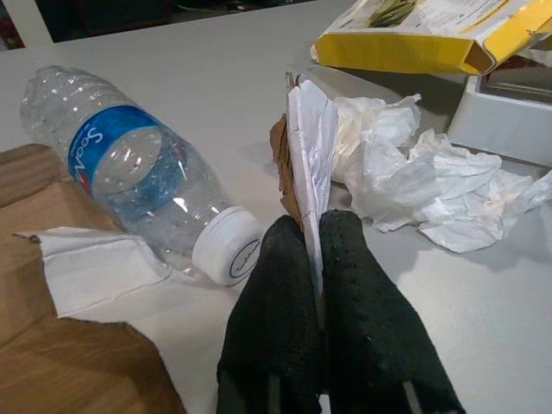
the surface at (209, 379) z distance from camera: 120 mm
extra depth of the surface at (141, 314) over the surface at (357, 239): 55 mm
the surface at (534, 260) observed depth: 152 mm
range the surface at (141, 314) to the surface at (209, 379): 36 mm
camera depth of the surface at (226, 341): 63 mm
